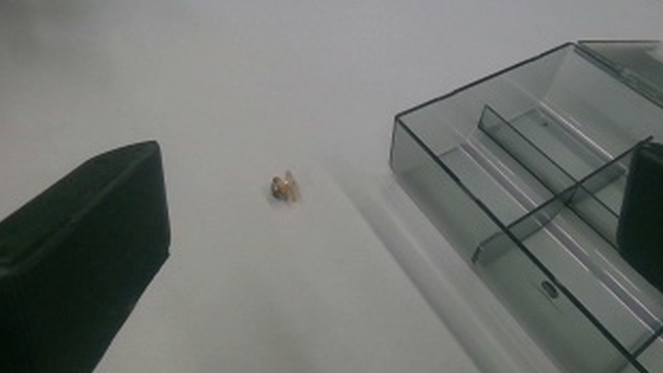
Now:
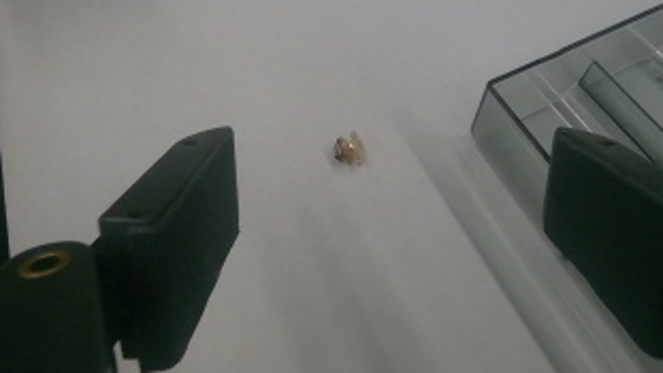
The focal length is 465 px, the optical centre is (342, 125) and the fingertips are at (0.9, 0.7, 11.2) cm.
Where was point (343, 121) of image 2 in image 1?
[278, 165]
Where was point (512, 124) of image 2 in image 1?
[428, 158]
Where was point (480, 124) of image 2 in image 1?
[398, 158]
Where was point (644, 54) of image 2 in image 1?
[530, 104]
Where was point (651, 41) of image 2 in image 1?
[532, 93]
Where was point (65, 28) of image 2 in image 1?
[22, 99]
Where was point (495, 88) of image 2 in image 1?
[403, 120]
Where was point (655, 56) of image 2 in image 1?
[540, 106]
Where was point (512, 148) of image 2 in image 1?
[431, 181]
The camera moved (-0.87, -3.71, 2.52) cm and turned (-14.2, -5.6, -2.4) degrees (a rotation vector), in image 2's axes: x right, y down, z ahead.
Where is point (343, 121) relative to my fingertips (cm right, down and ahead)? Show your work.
Match in image 1: (278, 165)
Lens distortion: small
With the camera's turn undone = (278, 165) rotated by (14.2, 5.6, 2.4) degrees = (324, 47)
Shift in y = 47 − 121 = -74 px
Pixels from centre = 47 − 125 = -78 px
Depth = (focal length × move down − pixels from centre × move ahead) / shift = (465 × (-3.71) − (-78) × 2.52) / (-74) = (-1725.15 − (-196.56)) / (-74) = -1528.59 / (-74) = 20.7 cm
Right of the camera = (x − centre x) × depth / focal length = (343 − 342) × 20.7 / 465 = 0.0 cm
Down from the camera = (y − centre y) × depth / focal length = (121 − 125) × 20.7 / 465 = -0.2 cm
Offset = (right, down, depth) − fingertips = (0.0, -0.2, 20.7) − (0.9, 0.7, 11.2) = (-0.9, -0.9, 9.5) cm
Is that point where the fingertips would close? no
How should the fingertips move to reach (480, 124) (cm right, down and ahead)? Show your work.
Match in image 1: (398, 158)
Lens distortion: small
With the camera's turn undone = (398, 158) rotated by (14.2, 5.6, 2.4) degrees = (447, 45)
Shift in y = 45 − 124 = -79 px
Pixels from centre = 45 − 125 = -80 px
Depth = (focal length × move down − pixels from centre × move ahead) / shift = (465 × (-3.71) − (-80) × 2.52) / (-79) = (-1725.15 − (-201.6)) / (-79) = -1523.55 / (-79) = 19.3 cm
Right of the camera = (x − centre x) × depth / focal length = (480 − 342) × 19.3 / 465 = 5.7 cm
Down from the camera = (y − centre y) × depth / focal length = (124 − 125) × 19.3 / 465 = 0.0 cm
Offset = (right, down, depth) − fingertips = (5.7, 0.0, 19.3) − (0.9, 0.7, 11.2) = (4.8, -0.7, 8.1) cm
Is that point where the fingertips would close? no
